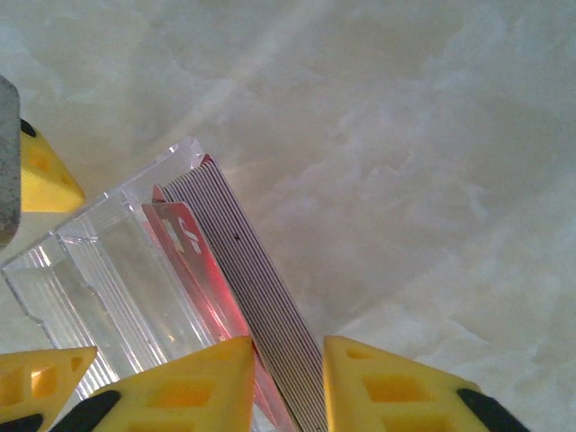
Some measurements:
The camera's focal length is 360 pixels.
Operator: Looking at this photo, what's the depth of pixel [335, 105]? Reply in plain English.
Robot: The camera is separated from pixel [335, 105] by 0.17 m.
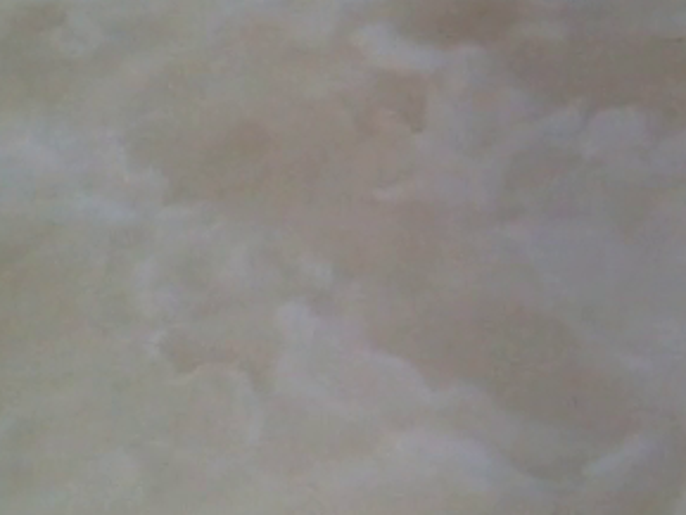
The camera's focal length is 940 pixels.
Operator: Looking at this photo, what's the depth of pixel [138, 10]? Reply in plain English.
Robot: The camera is separated from pixel [138, 10] by 0.26 m.
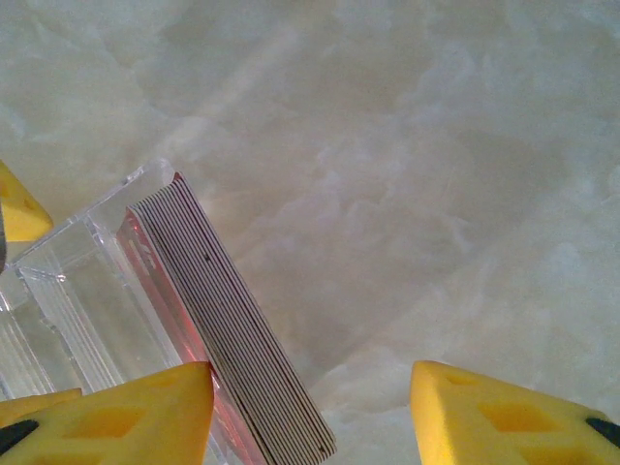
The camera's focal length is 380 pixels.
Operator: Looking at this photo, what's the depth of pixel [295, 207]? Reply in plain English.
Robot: The camera is separated from pixel [295, 207] by 0.18 m.
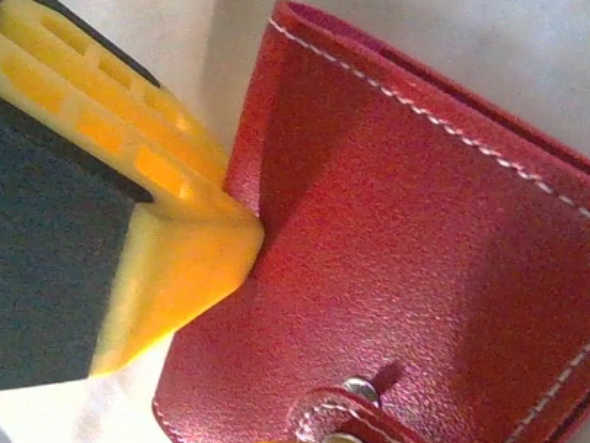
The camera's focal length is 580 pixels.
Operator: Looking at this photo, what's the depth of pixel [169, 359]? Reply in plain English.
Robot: The camera is separated from pixel [169, 359] by 0.14 m.
